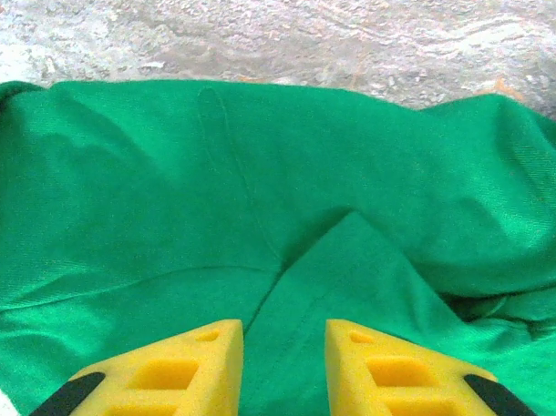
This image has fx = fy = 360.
The range from the camera to the point at column 124, row 125 is 13 cm.
Along the camera's viewing axis, the point at column 390, row 70 is 15 cm out.
In camera coordinates, the point at column 262, row 21 has a depth of 14 cm.
The z-distance from the camera to the point at column 19, row 265 is 13 cm.
The point at column 492, row 57 lies at roughly 15 cm from the camera.
The point at column 262, row 21 lies at a distance from the point at column 492, row 57 of about 10 cm.
The point at column 317, row 5 has a depth from the camera of 14 cm.
In this image, the depth of the point at column 306, row 176 is roughly 13 cm.
